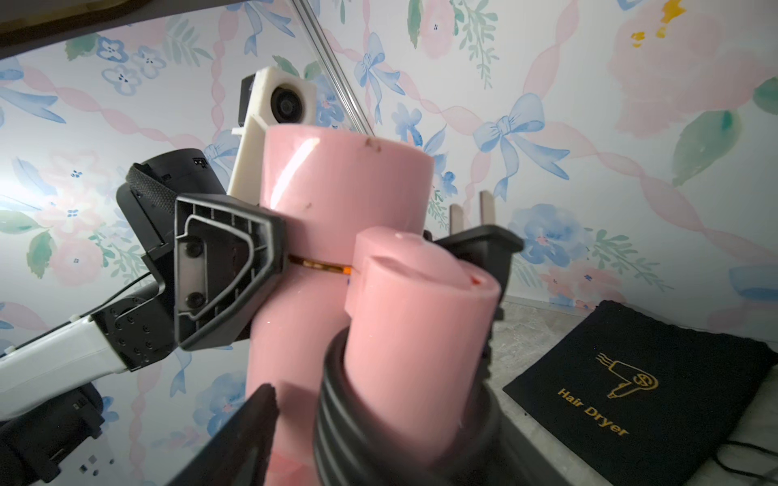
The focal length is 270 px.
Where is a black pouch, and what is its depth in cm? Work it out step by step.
Pixel: (641, 390)
Edges: (579, 456), (685, 329)
Span in pixels = √((685 − 579)² + (456 − 329)²) = 165 px
Physical span ≈ 24.6 cm
Depth = focal length × physical span ÷ span in pixels = 270 × 24.6 ÷ 165 = 40.3 cm
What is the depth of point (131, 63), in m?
0.599
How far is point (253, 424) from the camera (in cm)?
7.7
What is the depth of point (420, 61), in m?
0.579
